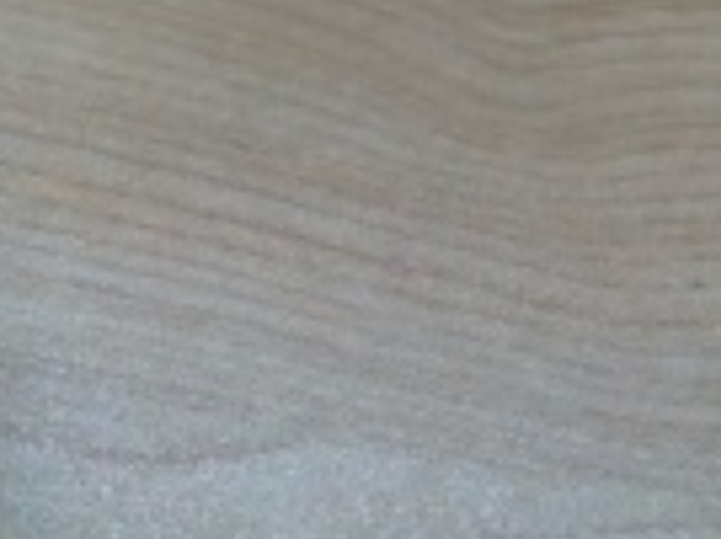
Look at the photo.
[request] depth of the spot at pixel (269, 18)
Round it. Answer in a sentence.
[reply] The distance between the lens and the spot at pixel (269, 18) is 12 cm.
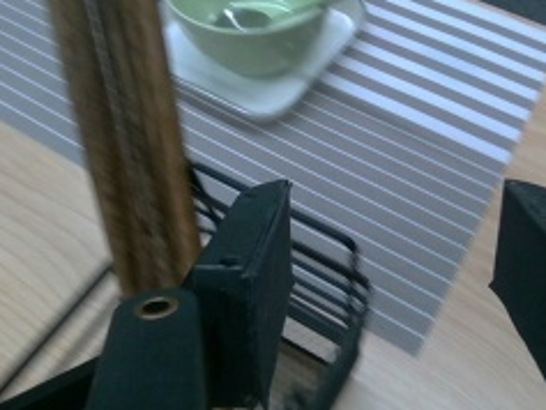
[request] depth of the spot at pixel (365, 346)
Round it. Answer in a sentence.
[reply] The distance between the lens and the spot at pixel (365, 346) is 28 cm.
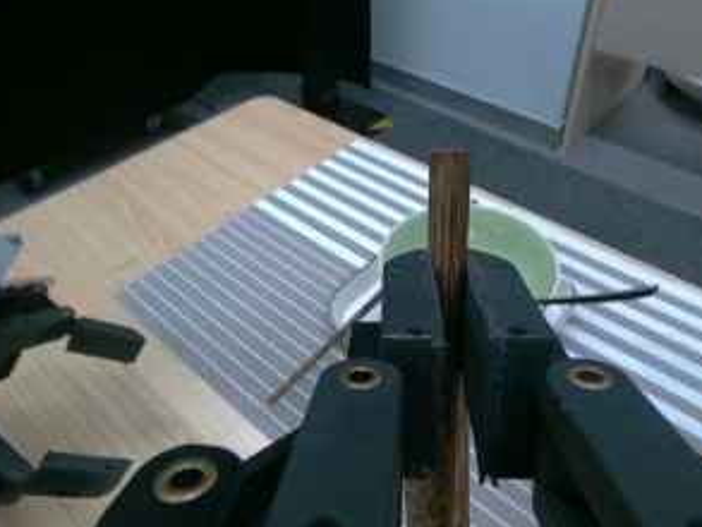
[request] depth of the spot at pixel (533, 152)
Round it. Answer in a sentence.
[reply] The distance between the lens and the spot at pixel (533, 152) is 158 cm.
